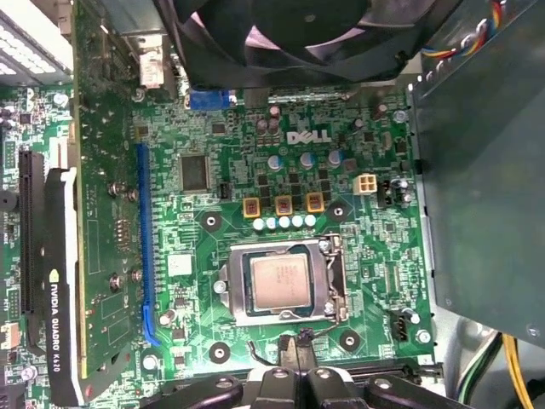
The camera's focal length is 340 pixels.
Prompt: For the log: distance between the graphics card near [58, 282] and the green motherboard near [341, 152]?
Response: 15.3 cm

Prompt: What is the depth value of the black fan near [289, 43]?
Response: 12.1 cm

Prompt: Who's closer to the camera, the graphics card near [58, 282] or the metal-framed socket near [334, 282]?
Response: the graphics card

